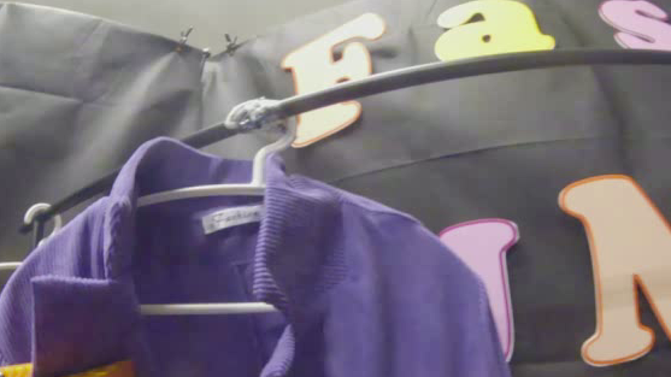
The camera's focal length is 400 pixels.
**Which lies at a shorter distance from the camera: pixel column 546, row 178 or pixel column 112, row 112?**
pixel column 546, row 178

**Give the 3D distance separating pixel column 370, row 53 and pixel column 175, row 287. In cm, please. Digits only.**
71

**Relative to the camera, is pixel column 175, row 287 nearer than pixel column 370, row 53? Reply YES or NO.**
YES

